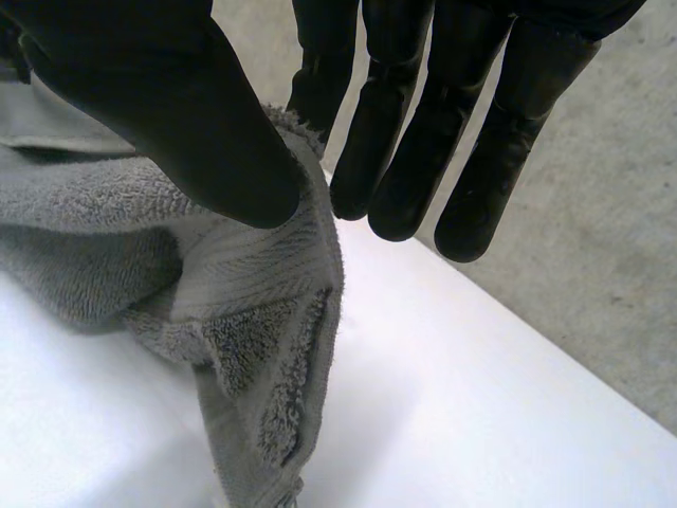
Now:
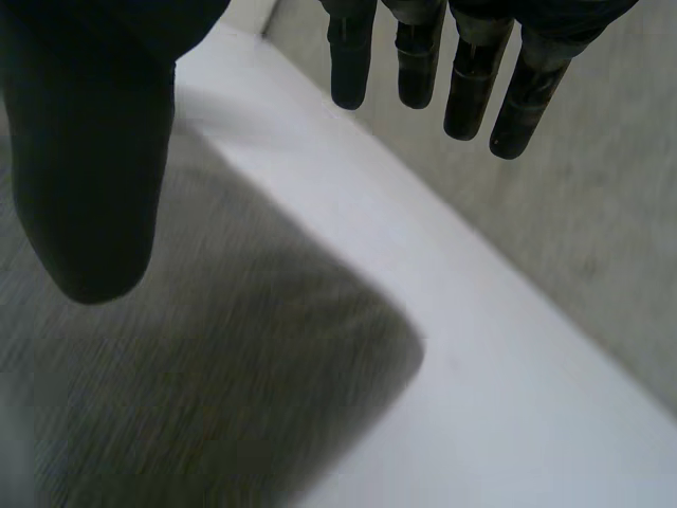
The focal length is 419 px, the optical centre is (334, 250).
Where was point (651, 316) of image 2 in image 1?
[550, 307]
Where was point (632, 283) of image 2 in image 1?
[531, 280]
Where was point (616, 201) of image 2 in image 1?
[508, 213]
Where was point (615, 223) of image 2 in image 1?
[510, 232]
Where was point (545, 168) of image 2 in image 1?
[449, 190]
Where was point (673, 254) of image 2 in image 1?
[558, 252]
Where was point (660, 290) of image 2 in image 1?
[553, 284]
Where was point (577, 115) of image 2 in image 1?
[467, 144]
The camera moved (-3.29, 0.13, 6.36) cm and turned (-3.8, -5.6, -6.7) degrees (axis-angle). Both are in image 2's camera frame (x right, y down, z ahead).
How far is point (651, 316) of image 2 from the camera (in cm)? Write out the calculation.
Same point in image 1: (550, 307)
Lens distortion: small
Corrected for the turn = (550, 307) rotated by (3.8, 5.6, 6.7) degrees = (595, 310)
Shift in x = 595 − 651 = -56 px
Pixels from centre = 595 − 334 = 261 px
Depth = (focal length × move right − pixels from centre × move ahead) / shift = (419 × (-3.29) − 261 × 6.36) / (-56) = (-1378.51 − 1659.96) / (-56) = -3038.47 / (-56) = 54.3 cm
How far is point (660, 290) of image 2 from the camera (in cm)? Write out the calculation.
Same point in image 1: (553, 284)
Lens distortion: small
Corrected for the turn = (553, 284) rotated by (3.8, 5.6, 6.7) degrees = (602, 286)
Shift in x = 602 − 660 = -58 px
Pixels from centre = 602 − 334 = 268 px
Depth = (focal length × move right − pixels from centre × move ahead) / shift = (419 × (-3.29) − 268 × 6.36) / (-58) = (-1378.51 − 1704.48) / (-58) = -3082.99 / (-58) = 53.2 cm
